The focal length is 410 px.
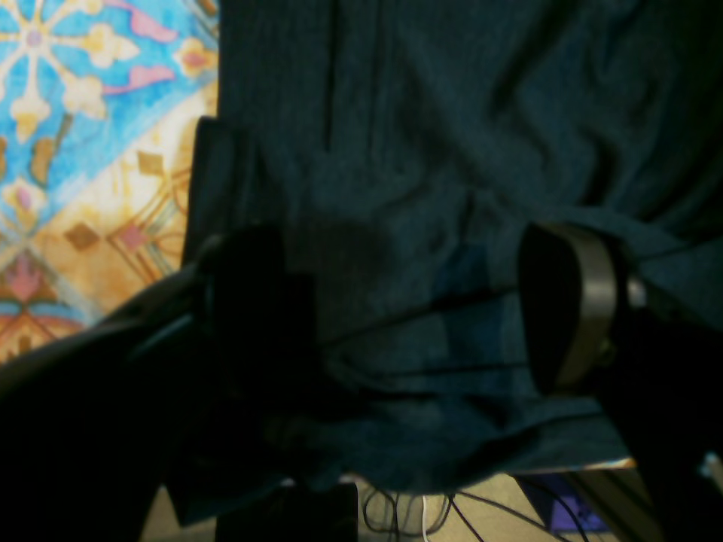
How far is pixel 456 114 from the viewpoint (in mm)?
148

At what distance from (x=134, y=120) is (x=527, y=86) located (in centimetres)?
13.9

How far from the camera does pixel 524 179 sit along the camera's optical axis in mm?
150

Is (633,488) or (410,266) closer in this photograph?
(410,266)

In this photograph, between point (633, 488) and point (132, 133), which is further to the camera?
point (633, 488)

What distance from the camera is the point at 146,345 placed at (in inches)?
2.70

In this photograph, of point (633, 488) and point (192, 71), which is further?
point (633, 488)

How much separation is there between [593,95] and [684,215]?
0.063 metres

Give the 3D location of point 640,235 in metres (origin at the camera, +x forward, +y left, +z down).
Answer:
(0.148, -0.110, -0.014)

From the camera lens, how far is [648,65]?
149 millimetres

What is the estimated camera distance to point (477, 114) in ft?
0.487

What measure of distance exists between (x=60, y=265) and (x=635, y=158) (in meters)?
0.214

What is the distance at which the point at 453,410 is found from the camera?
0.146 meters

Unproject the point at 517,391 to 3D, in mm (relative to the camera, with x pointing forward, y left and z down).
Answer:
(147, -59, 45)

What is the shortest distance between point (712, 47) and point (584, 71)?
0.059 metres

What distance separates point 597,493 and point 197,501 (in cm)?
35.7

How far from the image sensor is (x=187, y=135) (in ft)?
0.486

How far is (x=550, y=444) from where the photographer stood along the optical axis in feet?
0.506

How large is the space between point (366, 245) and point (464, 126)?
0.057m

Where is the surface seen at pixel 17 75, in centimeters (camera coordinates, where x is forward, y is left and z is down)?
(14.5, 10.9, -6.3)

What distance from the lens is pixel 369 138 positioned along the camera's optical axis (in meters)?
0.148
